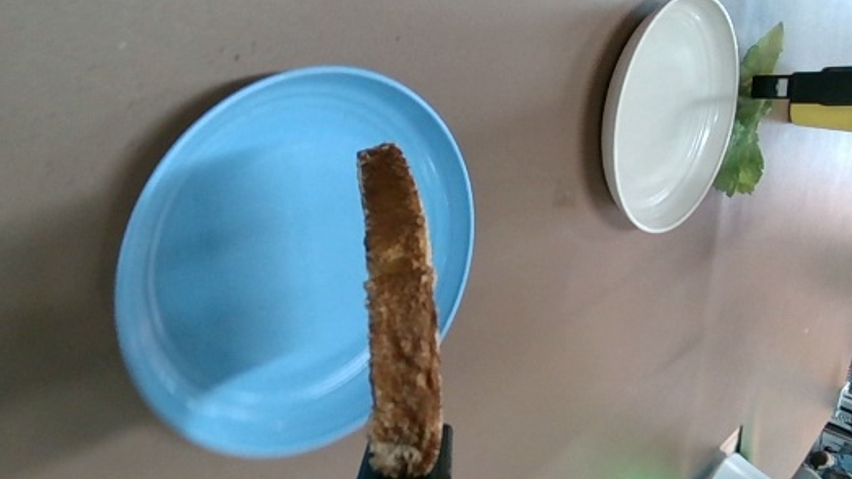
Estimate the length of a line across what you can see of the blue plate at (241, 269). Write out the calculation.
True span ~ 19.8 cm
Edges: (154, 411), (427, 107)
Apparent span = sqrt((427 - 154)**2 + (411 - 107)**2) = 409 px
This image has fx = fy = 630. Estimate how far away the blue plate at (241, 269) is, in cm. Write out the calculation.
Distance = focal length * true span / apparent span = 630 * 19.8 / 409 = 30.5 cm
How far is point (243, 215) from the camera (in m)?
0.305
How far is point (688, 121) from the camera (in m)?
0.582
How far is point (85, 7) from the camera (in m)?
0.244
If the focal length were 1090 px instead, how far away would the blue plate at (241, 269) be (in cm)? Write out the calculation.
Distance = focal length * true span / apparent span = 1090 * 19.8 / 409 = 52.8 cm
